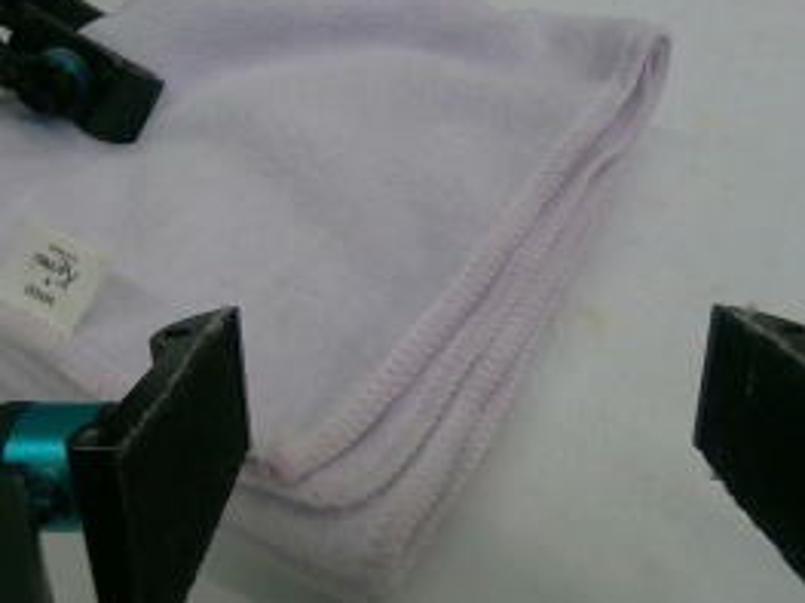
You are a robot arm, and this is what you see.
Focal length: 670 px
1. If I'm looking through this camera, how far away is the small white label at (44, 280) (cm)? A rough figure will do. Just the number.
16
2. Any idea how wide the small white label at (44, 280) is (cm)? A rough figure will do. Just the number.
2
